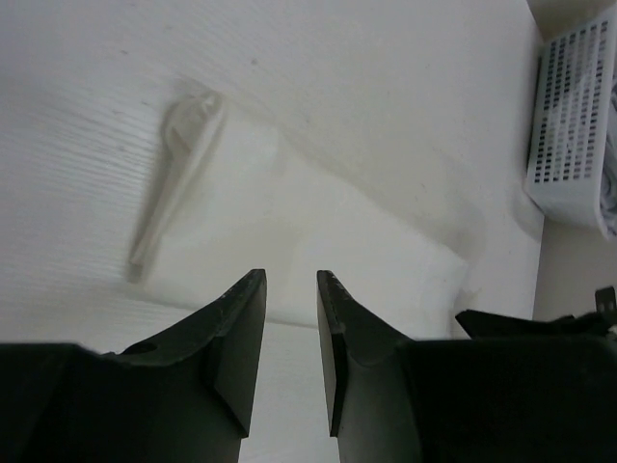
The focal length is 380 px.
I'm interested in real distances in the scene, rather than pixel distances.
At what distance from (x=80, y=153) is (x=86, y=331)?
82 millimetres

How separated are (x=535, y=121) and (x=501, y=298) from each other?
303 millimetres

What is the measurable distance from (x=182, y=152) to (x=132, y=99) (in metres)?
0.034

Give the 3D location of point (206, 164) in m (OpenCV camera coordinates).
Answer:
(-0.050, -0.039, 0.201)

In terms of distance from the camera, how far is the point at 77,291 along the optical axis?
0.561ft

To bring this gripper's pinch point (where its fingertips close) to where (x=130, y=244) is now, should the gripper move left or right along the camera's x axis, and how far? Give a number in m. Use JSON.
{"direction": "left", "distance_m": 0.080}

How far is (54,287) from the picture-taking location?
165mm

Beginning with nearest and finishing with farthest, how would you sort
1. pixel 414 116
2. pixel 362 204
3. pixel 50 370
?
pixel 50 370
pixel 362 204
pixel 414 116

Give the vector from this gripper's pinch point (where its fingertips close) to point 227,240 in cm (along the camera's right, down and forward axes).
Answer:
(-4.0, -1.4, 7.5)

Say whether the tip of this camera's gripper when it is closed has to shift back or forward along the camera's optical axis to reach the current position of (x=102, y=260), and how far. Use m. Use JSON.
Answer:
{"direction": "forward", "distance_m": 0.028}

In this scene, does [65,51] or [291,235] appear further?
[291,235]

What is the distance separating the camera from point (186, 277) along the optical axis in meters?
0.209

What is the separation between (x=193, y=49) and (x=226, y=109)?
41 mm

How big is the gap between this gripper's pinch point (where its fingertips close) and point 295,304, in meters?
0.121

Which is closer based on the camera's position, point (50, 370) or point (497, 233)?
point (50, 370)

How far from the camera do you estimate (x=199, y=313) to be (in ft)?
0.328

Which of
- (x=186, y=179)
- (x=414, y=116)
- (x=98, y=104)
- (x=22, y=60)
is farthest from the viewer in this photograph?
(x=414, y=116)

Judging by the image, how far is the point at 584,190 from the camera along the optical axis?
0.539 m

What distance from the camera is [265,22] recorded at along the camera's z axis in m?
0.235

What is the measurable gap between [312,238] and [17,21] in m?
0.196

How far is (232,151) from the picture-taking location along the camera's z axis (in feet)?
0.684

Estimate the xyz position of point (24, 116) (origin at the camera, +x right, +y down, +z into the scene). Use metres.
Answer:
(-0.114, -0.050, 0.154)

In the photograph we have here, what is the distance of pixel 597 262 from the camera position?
69.7cm

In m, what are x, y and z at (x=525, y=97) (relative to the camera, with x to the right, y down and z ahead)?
(0.363, -0.224, 0.601)

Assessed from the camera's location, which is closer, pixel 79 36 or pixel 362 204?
pixel 79 36

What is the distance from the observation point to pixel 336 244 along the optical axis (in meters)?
0.295

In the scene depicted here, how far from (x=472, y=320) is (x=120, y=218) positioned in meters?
0.345
